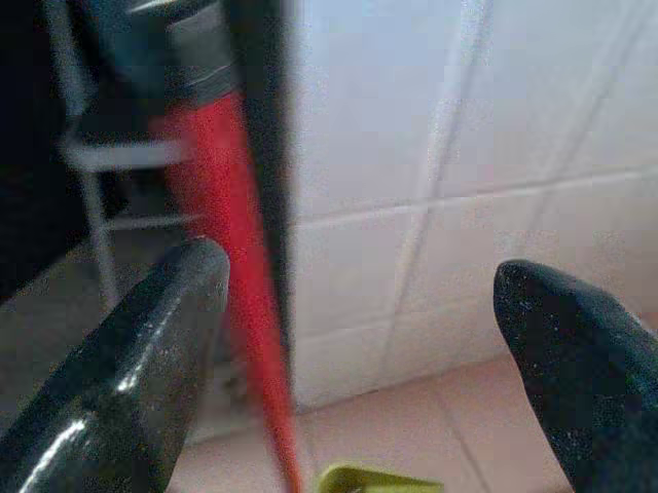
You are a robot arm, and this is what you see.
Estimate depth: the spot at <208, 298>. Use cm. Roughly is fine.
8 cm, roughly.
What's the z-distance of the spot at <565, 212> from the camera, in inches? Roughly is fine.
About 23 in from the camera.
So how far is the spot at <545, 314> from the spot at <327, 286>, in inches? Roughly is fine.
Somewhere around 19 in.
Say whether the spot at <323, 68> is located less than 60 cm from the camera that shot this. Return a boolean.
true
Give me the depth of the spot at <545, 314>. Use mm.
The spot at <545, 314> sits about 80 mm away.
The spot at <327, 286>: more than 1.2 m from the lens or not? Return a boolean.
false
